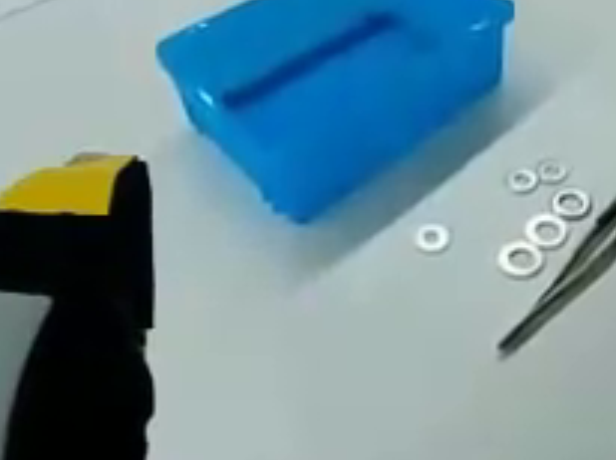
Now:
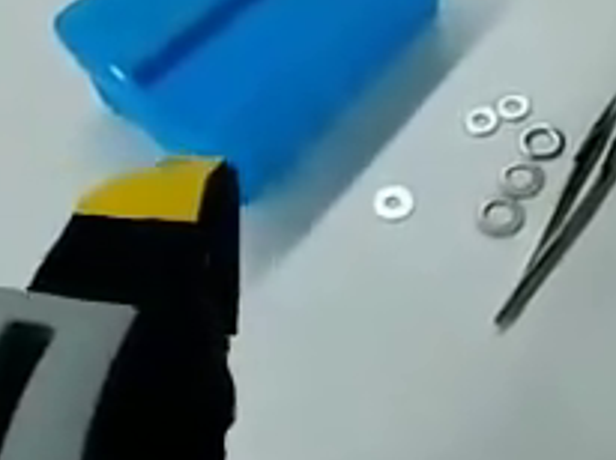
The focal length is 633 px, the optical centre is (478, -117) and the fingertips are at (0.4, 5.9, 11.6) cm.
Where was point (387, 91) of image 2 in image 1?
[442, 144]
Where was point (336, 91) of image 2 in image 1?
[398, 138]
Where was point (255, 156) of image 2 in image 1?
[313, 184]
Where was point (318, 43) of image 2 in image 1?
[388, 94]
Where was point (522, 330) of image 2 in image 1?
[528, 360]
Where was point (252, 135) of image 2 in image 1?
[315, 166]
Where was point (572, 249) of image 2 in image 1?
[581, 297]
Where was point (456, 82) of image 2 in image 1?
[505, 144]
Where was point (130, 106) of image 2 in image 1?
[214, 127]
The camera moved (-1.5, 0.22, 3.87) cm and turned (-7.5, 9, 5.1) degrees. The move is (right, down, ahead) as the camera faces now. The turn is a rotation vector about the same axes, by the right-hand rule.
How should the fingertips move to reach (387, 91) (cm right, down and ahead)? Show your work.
Match in image 1: (442, 144)
Lens distortion: too large to triangulate
Depth by eye ≈ 28.0 cm
Right of the camera ≈ -4.3 cm
Down from the camera ≈ 9.6 cm
Offset = (right, down, depth) − fingertips = (-4.3, 9.6, 28.0) − (0.4, 5.9, 11.6) = (-4.7, 3.7, 16.4) cm
Would the fingertips close on that exact spot? no
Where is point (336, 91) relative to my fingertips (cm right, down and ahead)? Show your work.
Match in image 1: (398, 138)
Lens distortion: too large to triangulate
Depth by eye ≈ 25.9 cm
Right of the camera ≈ -6.2 cm
Down from the camera ≈ 9.0 cm
Offset = (right, down, depth) − fingertips = (-6.2, 9.0, 25.9) − (0.4, 5.9, 11.6) = (-6.6, 3.1, 14.3) cm
Would the fingertips close on that exact spot? no
